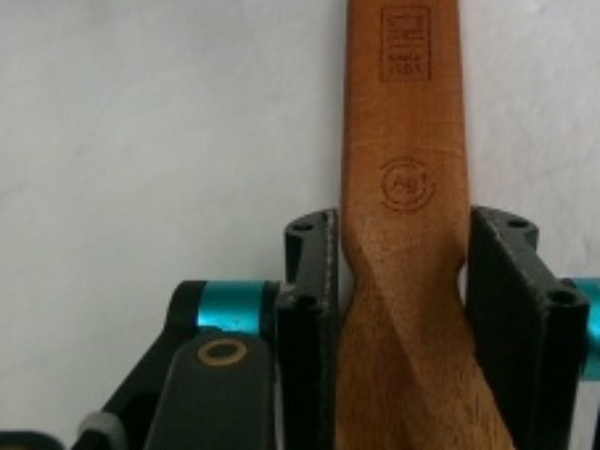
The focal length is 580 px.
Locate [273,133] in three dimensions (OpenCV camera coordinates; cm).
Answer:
(-0.5, -2.0, 12.9)

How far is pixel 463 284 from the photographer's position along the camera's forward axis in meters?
0.094

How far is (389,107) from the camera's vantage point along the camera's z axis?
4.12 inches

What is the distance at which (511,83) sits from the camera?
126 millimetres

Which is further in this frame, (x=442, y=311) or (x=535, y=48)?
(x=535, y=48)

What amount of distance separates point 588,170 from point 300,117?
63 millimetres

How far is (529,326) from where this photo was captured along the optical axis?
0.224 ft

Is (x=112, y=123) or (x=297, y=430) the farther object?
(x=112, y=123)

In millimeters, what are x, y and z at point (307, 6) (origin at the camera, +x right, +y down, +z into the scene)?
(2, -53, 141)

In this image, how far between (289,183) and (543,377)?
0.232ft

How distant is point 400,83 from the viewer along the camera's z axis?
10.7 cm

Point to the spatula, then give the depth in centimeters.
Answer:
[400, 120], 10.3 centimeters

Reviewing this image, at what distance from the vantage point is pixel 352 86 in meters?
0.109

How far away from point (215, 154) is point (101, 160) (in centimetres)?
2.6

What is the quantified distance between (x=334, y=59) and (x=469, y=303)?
7.0 centimetres

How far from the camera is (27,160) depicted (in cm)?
13.6

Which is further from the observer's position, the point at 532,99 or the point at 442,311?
the point at 532,99

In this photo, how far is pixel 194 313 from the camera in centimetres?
7.7
